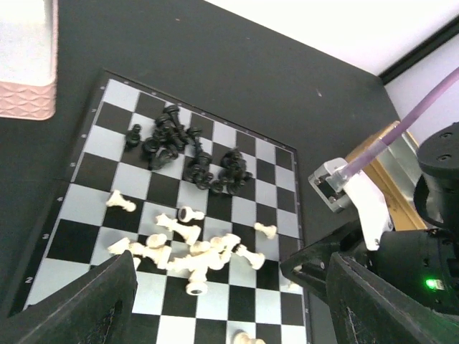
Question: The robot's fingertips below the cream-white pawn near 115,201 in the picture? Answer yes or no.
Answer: Yes

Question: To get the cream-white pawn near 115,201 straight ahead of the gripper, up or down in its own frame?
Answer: Down

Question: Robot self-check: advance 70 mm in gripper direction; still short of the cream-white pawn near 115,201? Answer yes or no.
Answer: Yes

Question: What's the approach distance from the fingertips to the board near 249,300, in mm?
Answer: 123 mm

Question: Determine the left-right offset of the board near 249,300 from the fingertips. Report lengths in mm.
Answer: Right: 16 mm

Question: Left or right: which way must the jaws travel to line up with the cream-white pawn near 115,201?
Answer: Left

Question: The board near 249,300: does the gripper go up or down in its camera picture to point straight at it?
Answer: Down

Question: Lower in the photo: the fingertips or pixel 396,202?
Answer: The fingertips

